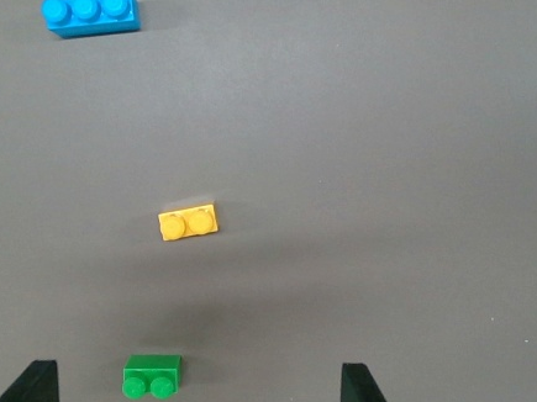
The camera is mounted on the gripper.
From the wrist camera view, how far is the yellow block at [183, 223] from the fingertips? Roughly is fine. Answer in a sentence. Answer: Measured at the fingertips, my distance to the yellow block at [183, 223] is 37 cm.
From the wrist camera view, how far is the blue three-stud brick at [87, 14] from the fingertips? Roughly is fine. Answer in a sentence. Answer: Measured at the fingertips, my distance to the blue three-stud brick at [87, 14] is 44 cm.
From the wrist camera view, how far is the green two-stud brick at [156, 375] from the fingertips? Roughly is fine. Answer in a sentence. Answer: Measured at the fingertips, my distance to the green two-stud brick at [156, 375] is 43 cm.
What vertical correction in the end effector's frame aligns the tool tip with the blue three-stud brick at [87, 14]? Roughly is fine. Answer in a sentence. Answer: The up/down offset of the blue three-stud brick at [87, 14] from the tool axis, in the gripper's frame, is 22 cm up.
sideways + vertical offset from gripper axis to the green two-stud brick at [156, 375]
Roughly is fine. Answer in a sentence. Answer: The in-plane displacement from the gripper axis to the green two-stud brick at [156, 375] amounts to 8 cm left and 19 cm down.
